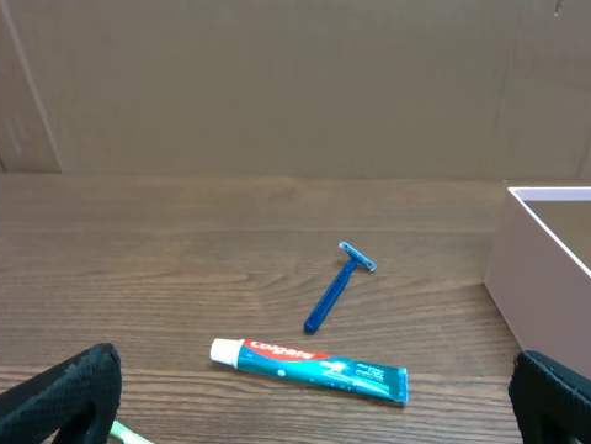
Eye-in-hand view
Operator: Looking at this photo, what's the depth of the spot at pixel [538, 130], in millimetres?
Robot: 553 mm
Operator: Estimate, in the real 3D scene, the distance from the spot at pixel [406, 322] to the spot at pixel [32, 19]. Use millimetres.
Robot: 598 mm
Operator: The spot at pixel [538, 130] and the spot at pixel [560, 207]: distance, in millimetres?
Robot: 273 mm
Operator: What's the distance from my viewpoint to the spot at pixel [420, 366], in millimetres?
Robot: 298 mm
